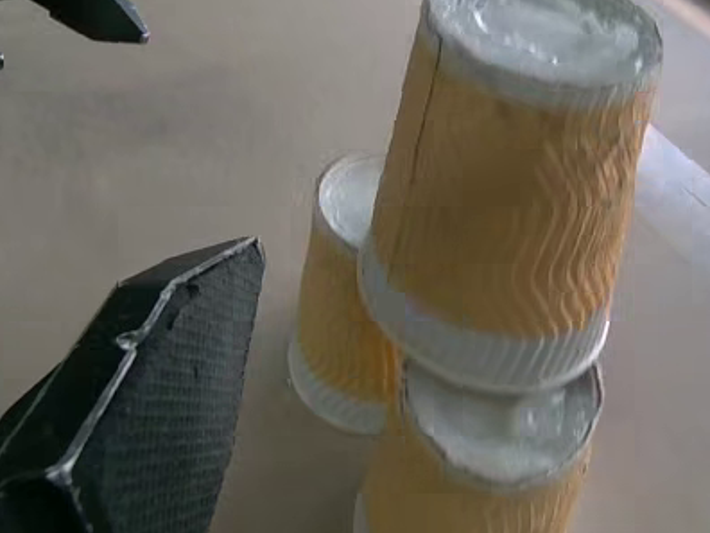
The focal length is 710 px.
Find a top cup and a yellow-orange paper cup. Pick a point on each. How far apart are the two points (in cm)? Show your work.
Top cup: at (488, 262), depth ~ 14.7 cm
Yellow-orange paper cup: at (341, 358), depth ~ 24.4 cm
Offset in the image plane ~ 6.4 cm
Depth offset = 24.4 - 14.7 = 9.7 cm
Straight-line distance = sqrt(offset in the image plane**2 + depth offset**2) = sqrt(6.4**2 + 9.7**2) = 11.6 cm
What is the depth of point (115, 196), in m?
0.332
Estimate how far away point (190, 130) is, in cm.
37.1
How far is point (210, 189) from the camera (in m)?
0.341
